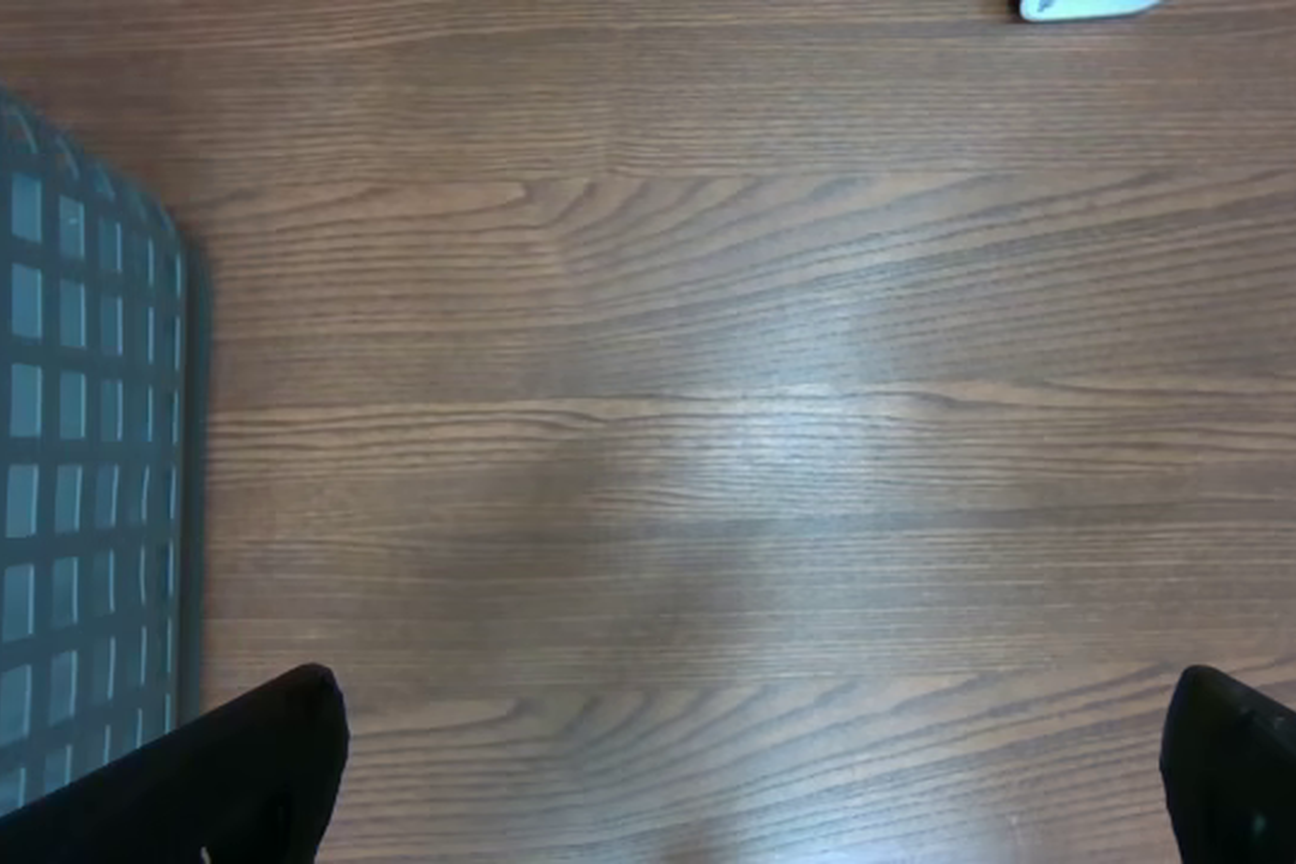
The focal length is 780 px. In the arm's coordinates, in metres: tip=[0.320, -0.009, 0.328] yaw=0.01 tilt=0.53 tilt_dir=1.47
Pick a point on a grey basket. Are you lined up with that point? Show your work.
Grey basket: at (68, 481)
Where the gripper would land: (697, 537)
Gap right in the image ≈ -0.259 m
Gap up in the image ≈ 0.028 m
Image right, in the arm's axes = (cos(yaw), sin(yaw)) = (cos(0.01), sin(0.01)) = (1.000, 0.010)
Image up, in the arm's axes = (-sin(yaw), cos(yaw)) = (-0.010, 1.000)
Move = gap right · image right + gap up · image up = -0.259 · (1.000, 0.010) + 0.028 · (-0.010, 1.000) = (-0.259, 0.025) m
Target = tip + move = (0.320, -0.009) + (-0.259, 0.025) = (0.061, 0.016) m
Length of the move = √((-0.259)² + 0.025²) = 0.260 m
Lined up (within 0.02 m)? 0.260 ≥ 0.02, so no
